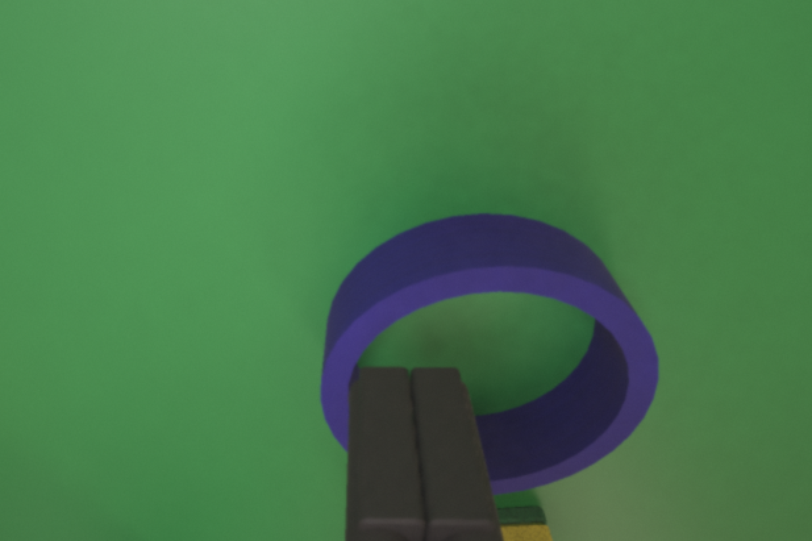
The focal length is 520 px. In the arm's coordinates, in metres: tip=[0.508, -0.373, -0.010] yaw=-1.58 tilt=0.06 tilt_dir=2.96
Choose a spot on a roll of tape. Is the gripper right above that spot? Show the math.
Roll of tape: at (504, 263)
Going straight down, the gripper lands at: (396, 263)
Error right in the image ≈ 0.024 m
Error up in the image ≈ 0.017 m
Image right, in the arm's axes = (cos(yaw), sin(yaw)) = (cos(-1.58), sin(-1.58)) = (-0.009, -1.000)
Image up, in the arm's axes = (-sin(yaw), cos(yaw)) = (1.000, -0.009)
Move = error right · image right + error up · image up = 0.024 · (-0.009, -1.000) + 0.017 · (1.000, -0.009) = (0.017, -0.024) m
New position = tip + move = (0.508, -0.373) + (0.017, -0.024) = (0.525, -0.397) m
Length of the move = √(0.017² + (-0.024)²) = 0.029 m
Lined up (within 0.02 m)? 0.029 ≥ 0.02, so no
